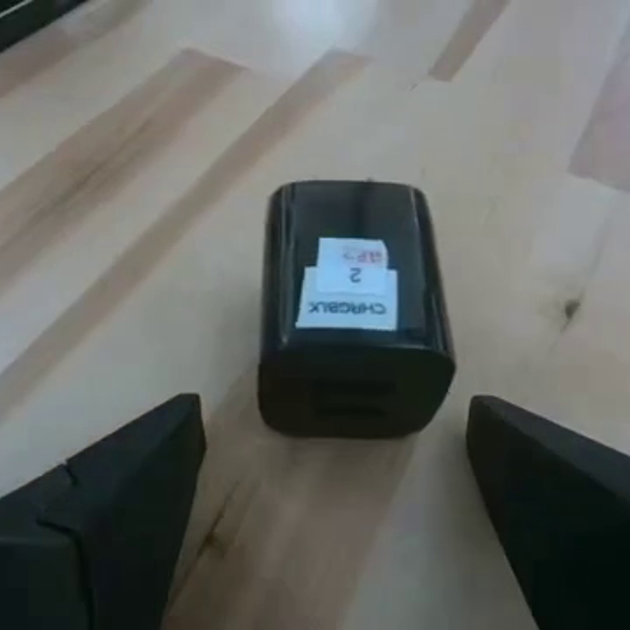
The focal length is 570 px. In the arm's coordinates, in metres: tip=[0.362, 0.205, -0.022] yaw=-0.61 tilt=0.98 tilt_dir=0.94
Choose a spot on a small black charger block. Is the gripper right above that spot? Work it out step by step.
Small black charger block: pixel (356, 370)
Spot straight below the gripper: (338, 416)
Error right in the image ≈ 0.000 m
Error up in the image ≈ -0.002 m
Image right, in the arm's axes = (cos(yaw), sin(yaw)) = (cos(-0.61), sin(-0.61)) = (0.820, -0.573)
Image up, in the arm's axes = (-sin(yaw), cos(yaw)) = (0.573, 0.820)
Move = error right * image right + error up * image up = 0.000 * (0.820, -0.573) + (-0.002) * (0.573, 0.820) = (-0.001, -0.002) m
Target = tip + move = (0.362, 0.205) + (-0.001, -0.002) = (0.361, 0.203) m
Length of the move = sqrt((-0.001)^2 + (-0.002)^2) = 0.002 m
Lined up (within 0.02 m)? 0.002 < 0.02, so yes
